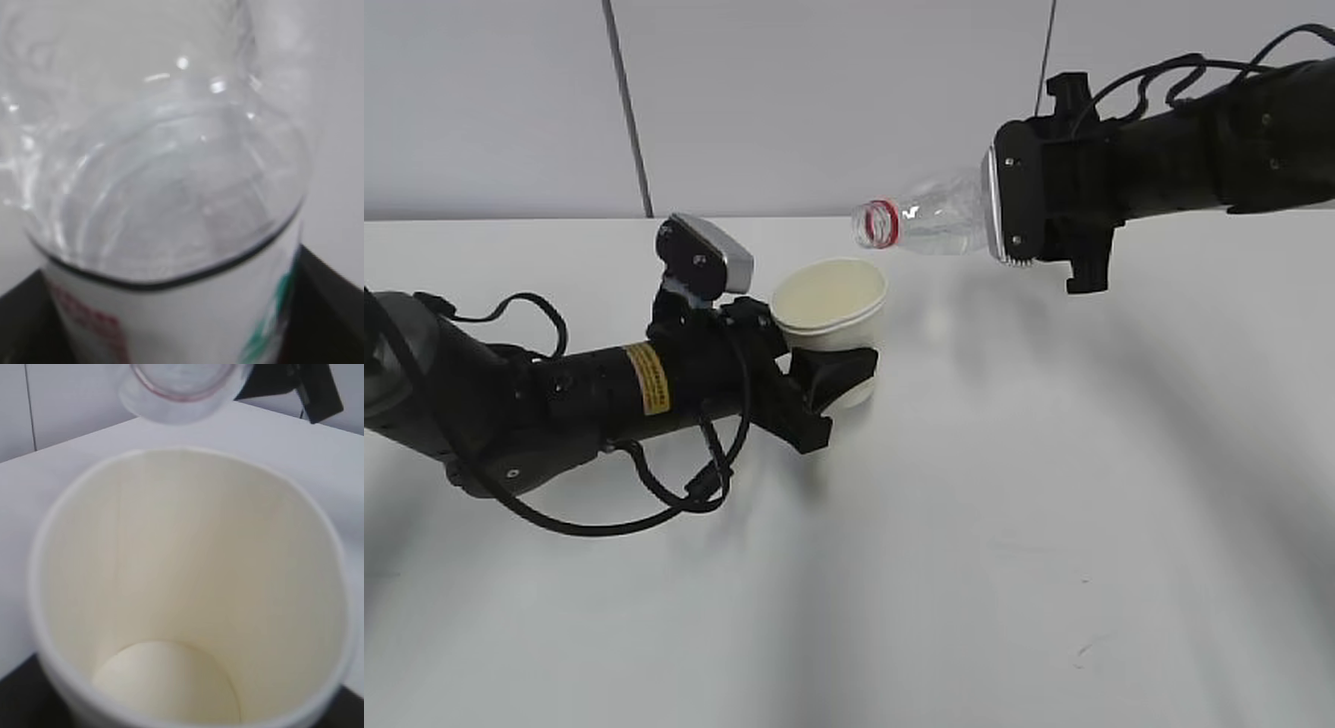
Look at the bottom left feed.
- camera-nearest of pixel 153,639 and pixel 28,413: pixel 153,639
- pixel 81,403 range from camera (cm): 45.3
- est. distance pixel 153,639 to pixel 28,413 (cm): 31.7
